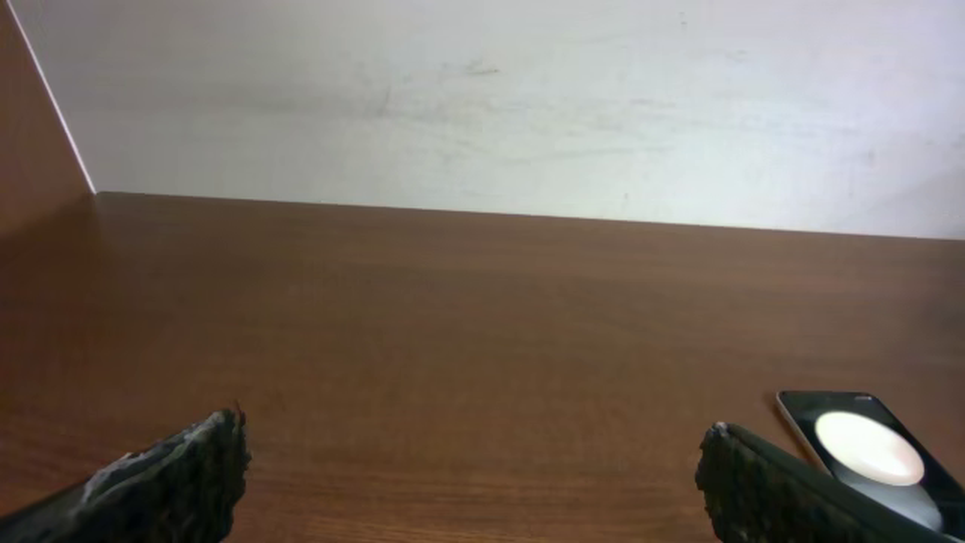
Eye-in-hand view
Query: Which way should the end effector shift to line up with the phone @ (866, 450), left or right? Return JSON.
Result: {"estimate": "right"}
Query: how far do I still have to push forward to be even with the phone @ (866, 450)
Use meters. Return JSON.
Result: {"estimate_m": 0.15}
